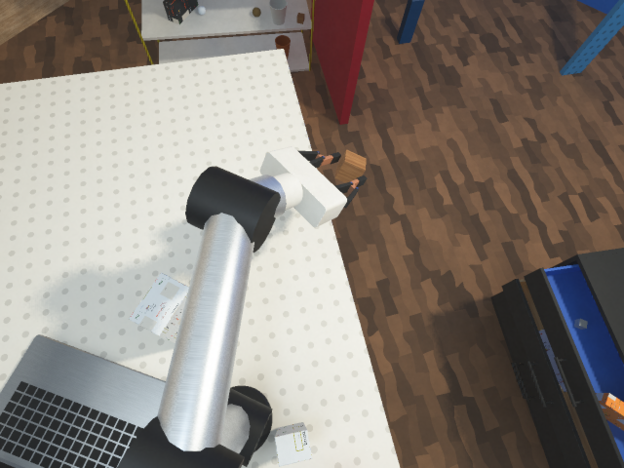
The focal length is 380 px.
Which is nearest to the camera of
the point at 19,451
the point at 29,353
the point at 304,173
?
the point at 304,173

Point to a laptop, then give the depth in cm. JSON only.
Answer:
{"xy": [72, 409], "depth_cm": 71.9}

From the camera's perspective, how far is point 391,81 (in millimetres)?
2214

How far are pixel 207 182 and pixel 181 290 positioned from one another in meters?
0.26

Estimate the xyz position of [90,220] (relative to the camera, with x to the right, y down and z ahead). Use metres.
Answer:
(-0.517, -0.031, 0.884)

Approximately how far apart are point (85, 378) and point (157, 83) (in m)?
0.77

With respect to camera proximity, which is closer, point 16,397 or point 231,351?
point 231,351

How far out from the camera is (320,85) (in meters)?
2.17

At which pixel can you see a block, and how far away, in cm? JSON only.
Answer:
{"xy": [350, 167], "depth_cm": 72.4}

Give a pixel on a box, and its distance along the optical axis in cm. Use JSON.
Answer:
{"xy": [162, 307], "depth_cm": 66.4}

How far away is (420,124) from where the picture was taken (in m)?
2.10

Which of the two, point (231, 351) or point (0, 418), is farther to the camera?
point (0, 418)

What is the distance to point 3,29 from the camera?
213.5 cm

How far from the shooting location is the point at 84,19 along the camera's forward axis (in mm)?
2277

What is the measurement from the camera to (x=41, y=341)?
76.4cm

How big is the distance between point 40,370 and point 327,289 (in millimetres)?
594

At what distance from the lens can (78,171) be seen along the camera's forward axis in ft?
3.06

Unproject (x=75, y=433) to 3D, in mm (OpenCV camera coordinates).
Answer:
(-439, 370, 703)

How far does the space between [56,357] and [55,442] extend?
0.15 m

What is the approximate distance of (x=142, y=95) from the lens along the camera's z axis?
3.400 feet
